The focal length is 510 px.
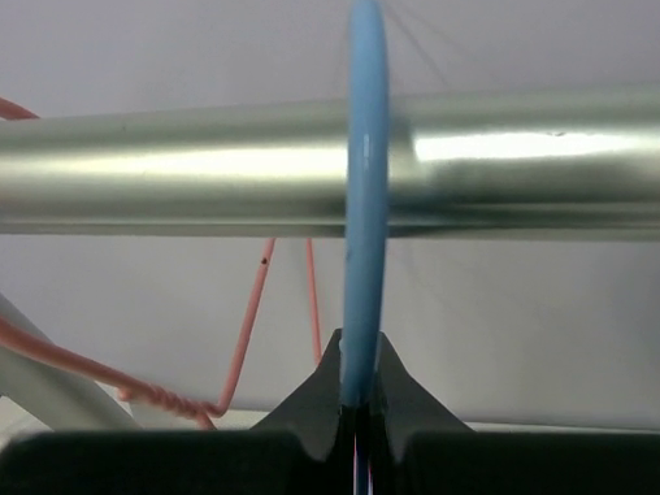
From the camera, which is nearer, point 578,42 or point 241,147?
point 241,147

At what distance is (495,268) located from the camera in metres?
0.38

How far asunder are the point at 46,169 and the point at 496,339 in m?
0.43

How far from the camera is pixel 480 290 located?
1.336 ft

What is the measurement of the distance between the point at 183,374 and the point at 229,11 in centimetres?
47.1

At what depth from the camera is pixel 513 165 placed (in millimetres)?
61

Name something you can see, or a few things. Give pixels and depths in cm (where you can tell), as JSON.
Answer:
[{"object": "rail", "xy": [572, 159], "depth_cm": 5.9}, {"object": "blue hanger hook", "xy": [367, 178]}]

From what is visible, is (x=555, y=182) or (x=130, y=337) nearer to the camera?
(x=555, y=182)

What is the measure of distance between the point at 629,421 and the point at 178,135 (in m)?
0.60

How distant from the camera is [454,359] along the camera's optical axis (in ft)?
1.61

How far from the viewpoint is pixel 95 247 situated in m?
0.47

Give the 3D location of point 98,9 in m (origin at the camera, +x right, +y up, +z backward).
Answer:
(-0.128, 0.131, -0.296)

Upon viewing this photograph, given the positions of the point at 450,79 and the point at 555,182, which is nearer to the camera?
the point at 555,182

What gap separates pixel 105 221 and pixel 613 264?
0.37 metres

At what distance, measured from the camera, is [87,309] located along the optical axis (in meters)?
0.56

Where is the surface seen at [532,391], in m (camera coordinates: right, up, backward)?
(0.211, -0.151, -0.510)

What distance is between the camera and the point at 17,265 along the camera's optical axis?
518mm

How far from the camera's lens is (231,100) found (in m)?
0.32
